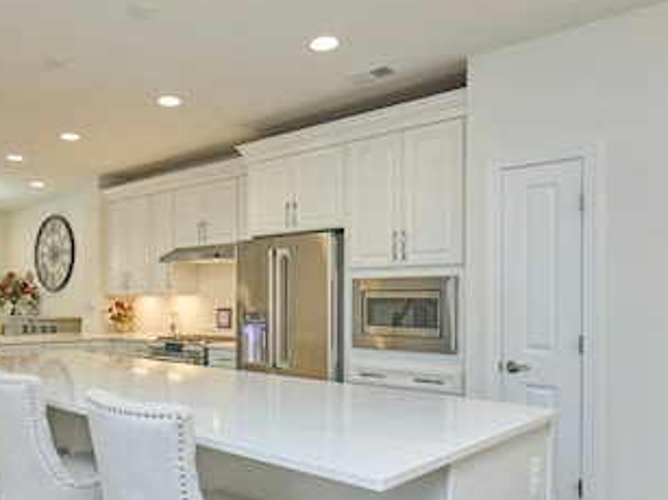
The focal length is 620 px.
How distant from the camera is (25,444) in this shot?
191 cm

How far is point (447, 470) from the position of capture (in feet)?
5.28

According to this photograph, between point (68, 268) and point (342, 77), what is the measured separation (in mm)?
4916

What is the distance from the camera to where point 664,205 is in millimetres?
3227

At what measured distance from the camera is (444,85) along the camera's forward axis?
425cm

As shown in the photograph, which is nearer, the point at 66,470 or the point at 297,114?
the point at 66,470

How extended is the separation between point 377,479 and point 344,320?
116 inches

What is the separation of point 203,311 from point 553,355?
12.1ft

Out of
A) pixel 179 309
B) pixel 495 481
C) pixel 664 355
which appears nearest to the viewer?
pixel 495 481

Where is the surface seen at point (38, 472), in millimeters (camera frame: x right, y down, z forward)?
(-1002, 758, 1900)

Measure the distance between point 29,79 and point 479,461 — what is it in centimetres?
333

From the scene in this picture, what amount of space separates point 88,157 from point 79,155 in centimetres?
11

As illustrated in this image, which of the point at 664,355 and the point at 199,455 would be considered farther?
the point at 664,355

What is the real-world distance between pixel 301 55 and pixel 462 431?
2.45 m

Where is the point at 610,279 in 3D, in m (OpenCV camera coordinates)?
(1.29, 0.16, 3.31)

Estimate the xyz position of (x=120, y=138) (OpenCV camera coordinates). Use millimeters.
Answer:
(-1802, -937, 5067)

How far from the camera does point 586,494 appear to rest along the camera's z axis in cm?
325

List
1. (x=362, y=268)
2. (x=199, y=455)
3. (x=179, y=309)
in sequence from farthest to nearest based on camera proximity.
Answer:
(x=179, y=309) → (x=362, y=268) → (x=199, y=455)

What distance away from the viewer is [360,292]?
4.20 meters

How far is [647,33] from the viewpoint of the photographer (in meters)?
3.31

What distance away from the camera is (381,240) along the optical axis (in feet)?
13.5

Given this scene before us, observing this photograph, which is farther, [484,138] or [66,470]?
[484,138]

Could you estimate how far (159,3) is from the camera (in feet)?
9.30
